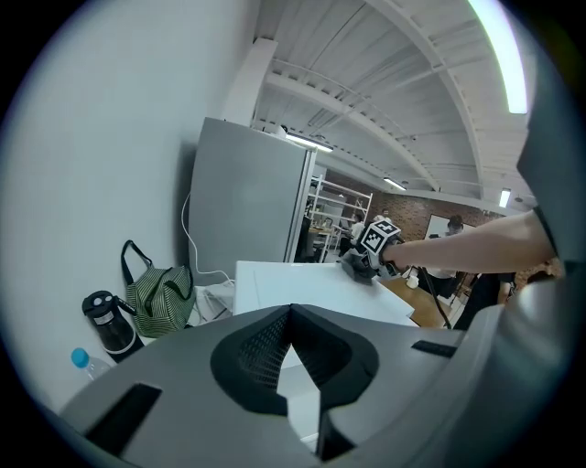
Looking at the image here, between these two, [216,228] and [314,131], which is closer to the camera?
[216,228]

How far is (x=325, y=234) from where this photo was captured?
2677mm

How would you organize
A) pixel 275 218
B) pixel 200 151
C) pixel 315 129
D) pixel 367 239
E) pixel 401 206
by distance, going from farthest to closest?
pixel 401 206 > pixel 315 129 > pixel 275 218 > pixel 200 151 > pixel 367 239

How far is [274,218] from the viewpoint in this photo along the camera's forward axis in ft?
2.178

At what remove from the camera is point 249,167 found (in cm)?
55.4

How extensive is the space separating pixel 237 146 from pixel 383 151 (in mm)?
3678

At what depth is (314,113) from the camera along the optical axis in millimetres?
2149

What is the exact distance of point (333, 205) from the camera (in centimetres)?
404.7

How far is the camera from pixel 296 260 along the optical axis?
5.799 ft

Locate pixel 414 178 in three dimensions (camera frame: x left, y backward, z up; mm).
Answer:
(-3888, -3439, 1692)

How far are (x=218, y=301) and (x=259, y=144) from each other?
26.61 inches

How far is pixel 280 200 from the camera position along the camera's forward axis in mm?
659

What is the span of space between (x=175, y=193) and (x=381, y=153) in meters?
4.057

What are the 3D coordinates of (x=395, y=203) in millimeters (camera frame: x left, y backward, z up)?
(-3663, -4271, 1002)

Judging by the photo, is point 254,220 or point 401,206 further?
point 401,206

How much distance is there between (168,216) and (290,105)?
2.767m

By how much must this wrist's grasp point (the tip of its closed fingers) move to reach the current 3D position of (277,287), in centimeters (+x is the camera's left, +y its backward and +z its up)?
(4.2, -17.4, -6.9)

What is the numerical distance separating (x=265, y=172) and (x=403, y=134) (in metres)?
3.047

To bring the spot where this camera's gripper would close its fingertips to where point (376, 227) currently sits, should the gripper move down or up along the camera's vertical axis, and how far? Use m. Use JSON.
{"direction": "up", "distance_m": 0.064}

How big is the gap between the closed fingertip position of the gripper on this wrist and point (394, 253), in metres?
0.319

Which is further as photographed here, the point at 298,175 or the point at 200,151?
the point at 298,175

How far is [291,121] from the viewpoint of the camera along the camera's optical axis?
2.571m

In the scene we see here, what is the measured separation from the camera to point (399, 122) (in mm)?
1609

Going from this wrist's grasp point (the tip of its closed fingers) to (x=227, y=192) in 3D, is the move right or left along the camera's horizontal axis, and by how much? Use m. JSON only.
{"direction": "left", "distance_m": 0.284}

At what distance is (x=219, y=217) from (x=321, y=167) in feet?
14.063

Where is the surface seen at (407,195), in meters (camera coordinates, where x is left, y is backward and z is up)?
(-4.025, -3.956, 1.268)

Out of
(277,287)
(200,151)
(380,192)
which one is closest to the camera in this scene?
(277,287)
